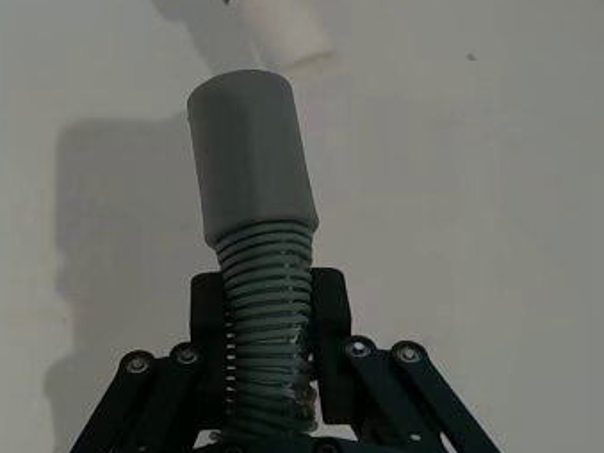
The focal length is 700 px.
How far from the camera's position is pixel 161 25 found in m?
0.268

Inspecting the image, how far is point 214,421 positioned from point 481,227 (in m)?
0.189

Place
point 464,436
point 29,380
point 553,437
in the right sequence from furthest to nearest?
1. point 553,437
2. point 29,380
3. point 464,436

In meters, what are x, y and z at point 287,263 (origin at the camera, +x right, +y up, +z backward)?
(-0.003, -0.008, -0.152)

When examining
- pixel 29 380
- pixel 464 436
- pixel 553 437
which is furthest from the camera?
pixel 553 437

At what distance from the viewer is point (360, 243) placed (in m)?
0.279

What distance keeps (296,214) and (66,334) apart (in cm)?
10.7

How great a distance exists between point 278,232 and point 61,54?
14.4 cm

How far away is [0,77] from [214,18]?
89 mm

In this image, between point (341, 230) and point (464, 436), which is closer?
point (464, 436)

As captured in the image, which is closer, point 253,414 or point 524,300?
point 253,414

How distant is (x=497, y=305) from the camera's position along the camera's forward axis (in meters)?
0.300

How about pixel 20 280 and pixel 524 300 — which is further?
pixel 524 300

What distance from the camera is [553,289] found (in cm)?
31.5

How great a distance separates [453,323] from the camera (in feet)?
0.944

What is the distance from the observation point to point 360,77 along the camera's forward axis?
30.6 cm

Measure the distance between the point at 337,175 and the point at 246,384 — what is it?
5.74 inches

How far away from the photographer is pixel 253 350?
0.150m

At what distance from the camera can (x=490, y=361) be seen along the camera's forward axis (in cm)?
29.1

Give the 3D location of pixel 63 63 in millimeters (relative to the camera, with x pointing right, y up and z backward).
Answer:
(-89, 60, -249)

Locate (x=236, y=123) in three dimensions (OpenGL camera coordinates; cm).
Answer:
(-1.5, 2.3, -15.5)

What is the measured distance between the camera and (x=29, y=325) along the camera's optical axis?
0.218 m

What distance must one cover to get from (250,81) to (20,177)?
11.3 centimetres
